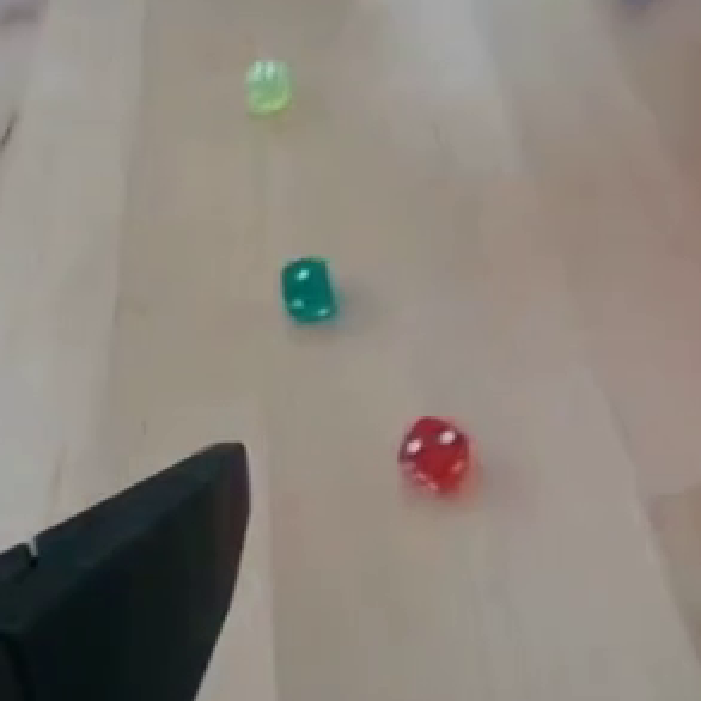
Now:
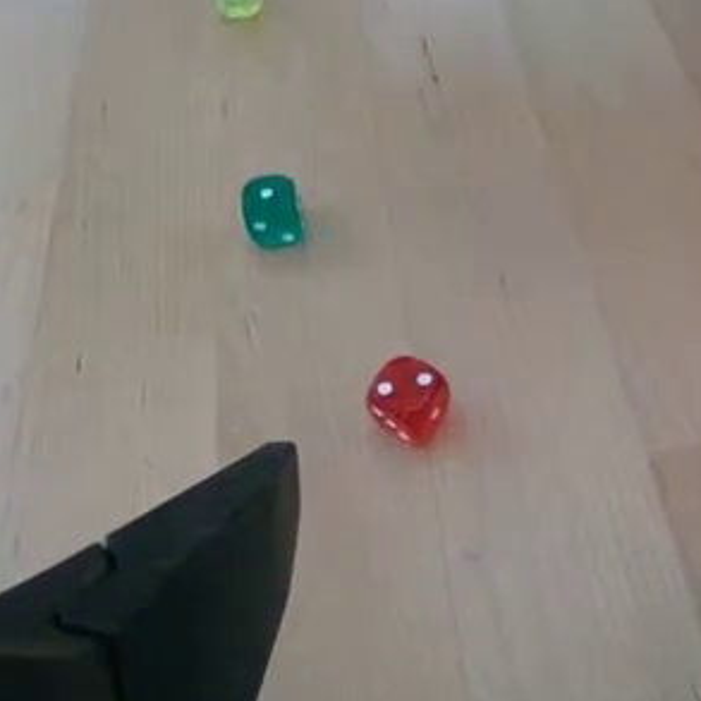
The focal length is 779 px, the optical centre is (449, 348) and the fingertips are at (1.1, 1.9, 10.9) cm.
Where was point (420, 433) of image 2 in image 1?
[446, 485]
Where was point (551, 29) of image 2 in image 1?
[548, 115]
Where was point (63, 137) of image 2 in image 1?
[119, 228]
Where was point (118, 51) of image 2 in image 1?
[164, 147]
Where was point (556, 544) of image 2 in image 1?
[568, 581]
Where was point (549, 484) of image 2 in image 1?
[560, 528]
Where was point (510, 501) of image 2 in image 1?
[527, 543]
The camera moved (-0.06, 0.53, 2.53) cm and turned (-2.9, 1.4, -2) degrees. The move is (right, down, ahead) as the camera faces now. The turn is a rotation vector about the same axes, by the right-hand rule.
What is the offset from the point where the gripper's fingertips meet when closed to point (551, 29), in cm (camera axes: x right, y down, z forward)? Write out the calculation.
In image 1: (548, 115)
Lens distortion: small
Corrected for the turn = (548, 115) rotated by (2.9, -1.4, 2) degrees = (539, 75)
Shift in y = 75 - 29 = 46 px
Pixels from centre = 75 - 348 = -273 px
Depth = (focal length × move down - pixels from centre × move ahead) / shift = (779 × 0.53 - (-273) × 2.53) / 46 = (412.87 - (-690.69)) / 46 = 1103.56 / 46 = 24.0 cm
Right of the camera = (x - centre x) × depth / focal length = (551 - 449) × 24.0 / 779 = 3.1 cm
Down from the camera = (y - centre y) × depth / focal length = (29 - 348) × 24.0 / 779 = -9.8 cm
Offset = (right, down, depth) - fingertips = (3.1, -9.8, 24.0) - (1.1, 1.9, 10.9) = (2.0, -11.7, 13.1) cm
Between the fingers? no
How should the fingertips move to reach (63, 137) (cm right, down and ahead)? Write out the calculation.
In image 1: (119, 228)
Lens distortion: small
Corrected for the turn = (119, 228) rotated by (2.9, -1.4, 2) degrees = (98, 174)
Shift in y = 174 - 137 = 37 px
Pixels from centre = 174 - 348 = -174 px
Depth = (focal length × move down - pixels from centre × move ahead) / shift = (779 × 0.53 - (-174) × 2.53) / 37 = (412.87 - (-440.22)) / 37 = 853.09 / 37 = 23.1 cm
Right of the camera ≈ -11.6 cm
Down from the camera ≈ -6.3 cm
Offset = (right, down, depth) - fingertips = (-11.6, -6.3, 23.1) - (1.1, 1.9, 10.9) = (-12.7, -8.2, 12.2) cm
Between the fingers? no
